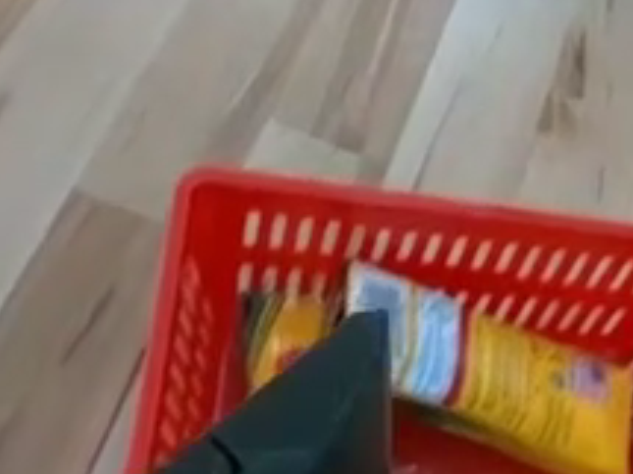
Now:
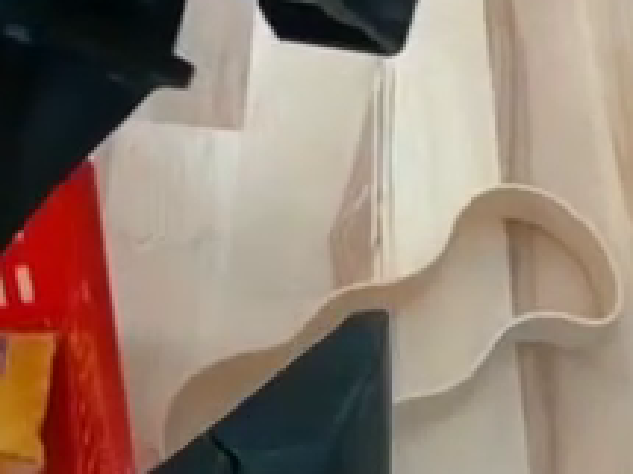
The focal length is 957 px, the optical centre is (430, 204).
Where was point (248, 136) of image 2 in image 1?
out of view
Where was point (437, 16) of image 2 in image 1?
out of view
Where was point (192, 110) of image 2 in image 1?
out of view
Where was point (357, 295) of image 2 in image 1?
out of view
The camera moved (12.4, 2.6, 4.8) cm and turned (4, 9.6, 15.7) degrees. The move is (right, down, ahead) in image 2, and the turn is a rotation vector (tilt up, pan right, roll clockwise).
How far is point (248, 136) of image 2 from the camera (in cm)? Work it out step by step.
Match in image 1: out of view, so can't triangulate
Estimated depth ≈ 31.5 cm
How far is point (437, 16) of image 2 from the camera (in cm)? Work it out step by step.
Match in image 1: out of view, so can't triangulate
Estimated depth ≈ 37.1 cm
